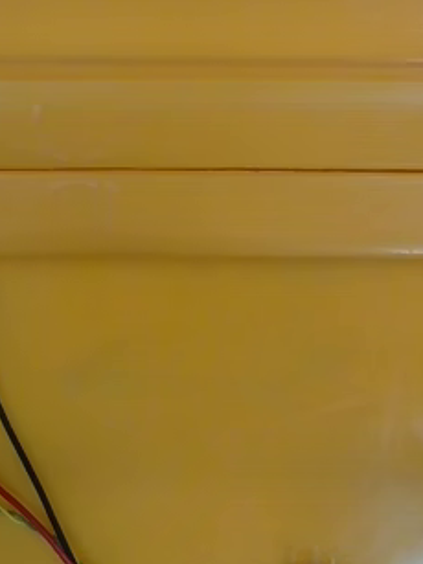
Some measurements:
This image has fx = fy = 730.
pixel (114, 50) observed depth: 180 mm
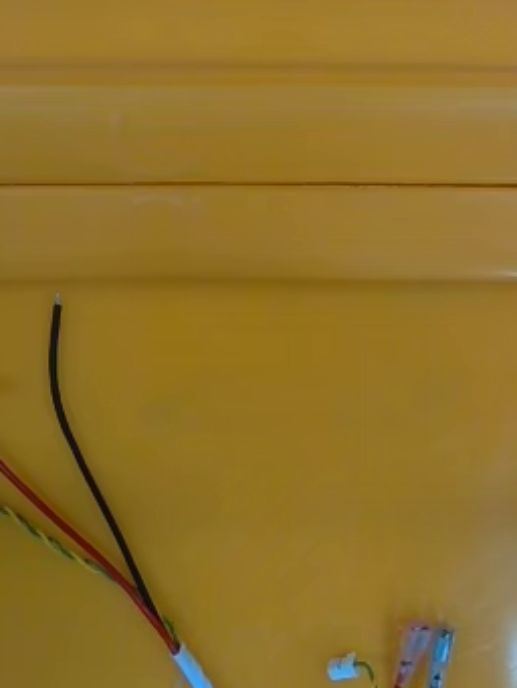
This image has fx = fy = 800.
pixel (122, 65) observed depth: 179 mm
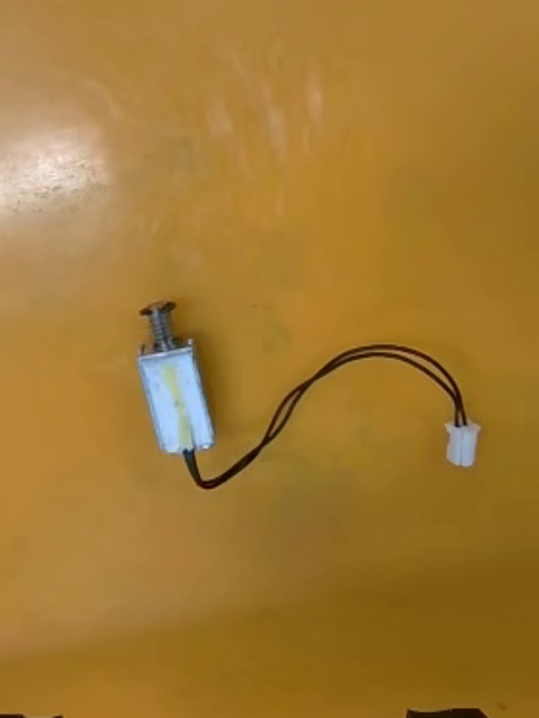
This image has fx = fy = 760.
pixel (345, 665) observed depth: 172 mm
